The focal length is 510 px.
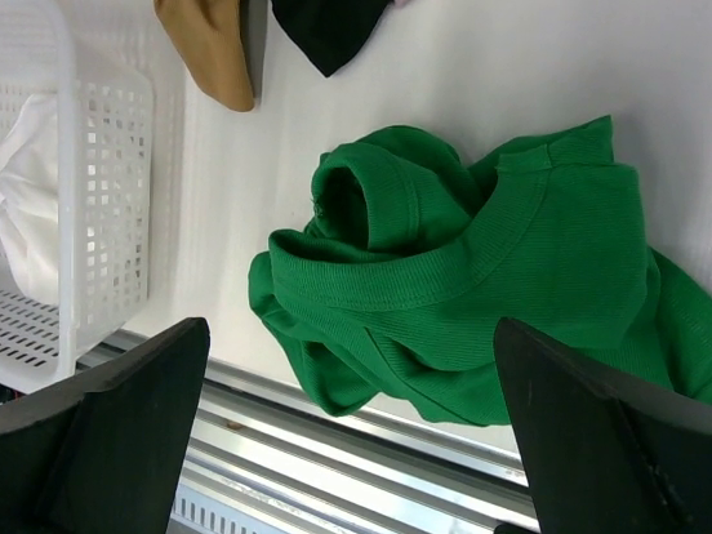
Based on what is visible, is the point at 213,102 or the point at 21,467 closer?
the point at 21,467

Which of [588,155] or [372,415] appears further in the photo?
[372,415]

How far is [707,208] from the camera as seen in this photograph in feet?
0.841

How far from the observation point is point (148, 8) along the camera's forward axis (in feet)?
1.268

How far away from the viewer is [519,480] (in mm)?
323

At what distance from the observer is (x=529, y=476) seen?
0.402 feet

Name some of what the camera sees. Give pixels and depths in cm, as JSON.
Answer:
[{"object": "green garment", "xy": [479, 283], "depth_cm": 22.6}, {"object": "table", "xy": [661, 65], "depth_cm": 25.5}]

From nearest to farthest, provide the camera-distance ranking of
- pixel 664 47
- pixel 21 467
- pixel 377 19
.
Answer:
1. pixel 21 467
2. pixel 664 47
3. pixel 377 19

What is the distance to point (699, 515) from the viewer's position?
0.062 metres

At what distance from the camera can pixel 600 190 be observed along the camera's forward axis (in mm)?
225

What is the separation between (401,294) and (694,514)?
167 millimetres

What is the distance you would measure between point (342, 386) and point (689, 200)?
0.727ft

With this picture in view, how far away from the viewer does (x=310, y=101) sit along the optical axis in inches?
13.41

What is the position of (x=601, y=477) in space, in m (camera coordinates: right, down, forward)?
(0.042, 0.036, 0.086)

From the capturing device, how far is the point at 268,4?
1.126ft

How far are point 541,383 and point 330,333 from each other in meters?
0.159

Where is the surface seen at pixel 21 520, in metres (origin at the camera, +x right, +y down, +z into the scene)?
(-0.045, 0.034, 0.067)

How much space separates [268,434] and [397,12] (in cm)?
31.7
